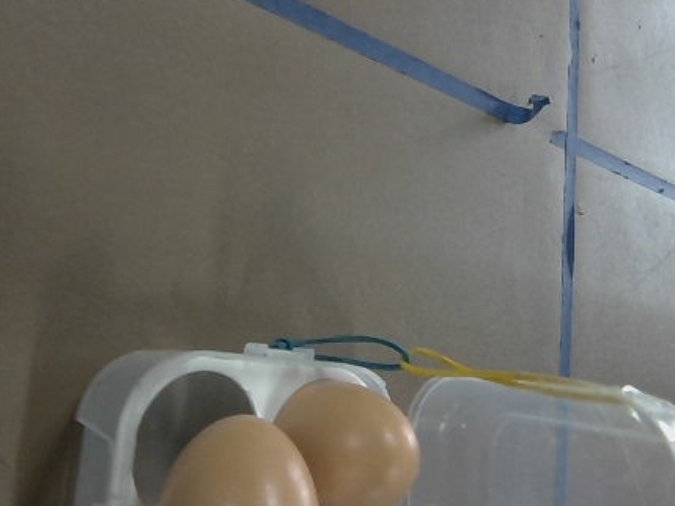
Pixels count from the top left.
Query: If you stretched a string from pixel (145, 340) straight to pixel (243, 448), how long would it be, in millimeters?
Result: 62 mm
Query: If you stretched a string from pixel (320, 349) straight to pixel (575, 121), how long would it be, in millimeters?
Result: 230 mm
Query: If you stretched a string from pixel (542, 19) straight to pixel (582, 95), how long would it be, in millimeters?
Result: 55 mm
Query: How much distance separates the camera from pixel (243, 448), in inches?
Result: About 8 in.
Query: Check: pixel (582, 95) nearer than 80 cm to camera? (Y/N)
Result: Y
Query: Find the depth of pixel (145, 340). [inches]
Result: I'd estimate 9 in.
